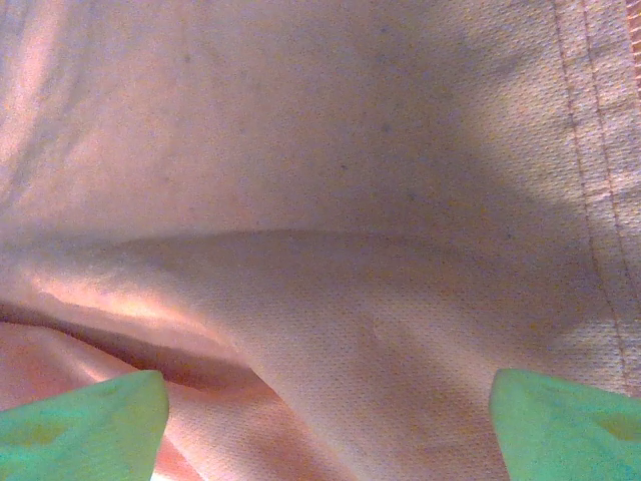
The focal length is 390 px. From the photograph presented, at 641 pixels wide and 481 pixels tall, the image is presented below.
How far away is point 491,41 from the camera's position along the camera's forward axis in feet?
0.370

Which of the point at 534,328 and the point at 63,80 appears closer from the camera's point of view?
the point at 534,328

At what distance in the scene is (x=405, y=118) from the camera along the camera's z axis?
0.124 metres

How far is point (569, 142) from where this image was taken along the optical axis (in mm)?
109

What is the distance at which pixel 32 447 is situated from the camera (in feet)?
0.205

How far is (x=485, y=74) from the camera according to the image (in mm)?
114

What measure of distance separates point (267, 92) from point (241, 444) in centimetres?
12.6

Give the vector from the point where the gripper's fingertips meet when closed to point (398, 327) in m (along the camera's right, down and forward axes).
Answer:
(0.023, -0.008, 0.033)

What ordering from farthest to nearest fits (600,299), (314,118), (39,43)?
(39,43) → (314,118) → (600,299)

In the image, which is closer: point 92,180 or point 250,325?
point 250,325

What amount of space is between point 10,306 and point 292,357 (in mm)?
176

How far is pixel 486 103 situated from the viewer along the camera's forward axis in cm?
11.5

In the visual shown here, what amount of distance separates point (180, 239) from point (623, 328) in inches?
6.08

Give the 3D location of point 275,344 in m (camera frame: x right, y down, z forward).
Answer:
(-0.016, 0.034, 0.135)

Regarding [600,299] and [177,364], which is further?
[177,364]

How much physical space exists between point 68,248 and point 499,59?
0.197 metres

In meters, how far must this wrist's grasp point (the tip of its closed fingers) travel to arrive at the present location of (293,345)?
0.041

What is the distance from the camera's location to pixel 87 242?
182 millimetres

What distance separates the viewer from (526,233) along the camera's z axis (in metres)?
0.115

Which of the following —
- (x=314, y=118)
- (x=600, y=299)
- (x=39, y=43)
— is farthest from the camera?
(x=39, y=43)

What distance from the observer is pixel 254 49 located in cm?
14.1

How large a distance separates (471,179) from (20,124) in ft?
0.689

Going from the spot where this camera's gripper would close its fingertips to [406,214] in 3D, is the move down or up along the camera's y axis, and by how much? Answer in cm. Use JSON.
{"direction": "up", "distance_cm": 4.4}

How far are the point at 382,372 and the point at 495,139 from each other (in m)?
0.079

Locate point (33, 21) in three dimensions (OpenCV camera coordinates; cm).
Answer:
(-13.3, -10.3, 18.0)

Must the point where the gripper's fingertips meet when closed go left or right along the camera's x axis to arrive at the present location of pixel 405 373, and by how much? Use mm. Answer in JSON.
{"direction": "right", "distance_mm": 25}

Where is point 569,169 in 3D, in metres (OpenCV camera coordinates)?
(0.070, -0.021, 0.109)
